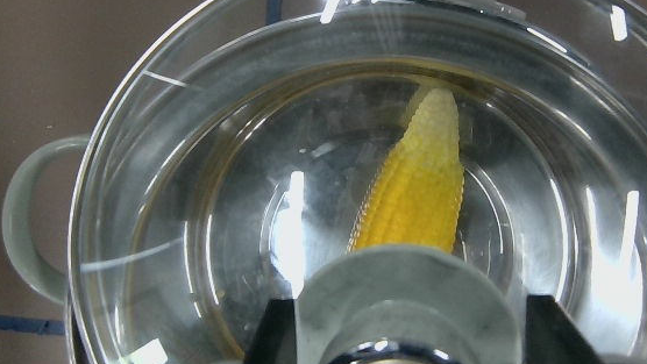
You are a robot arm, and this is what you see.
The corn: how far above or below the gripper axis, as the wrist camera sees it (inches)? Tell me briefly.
Moving 1.0 inches up aligns it.
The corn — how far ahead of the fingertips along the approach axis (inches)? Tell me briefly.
3.2 inches from the fingertips.
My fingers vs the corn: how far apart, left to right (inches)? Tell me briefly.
0.3 inches to the right, approximately.
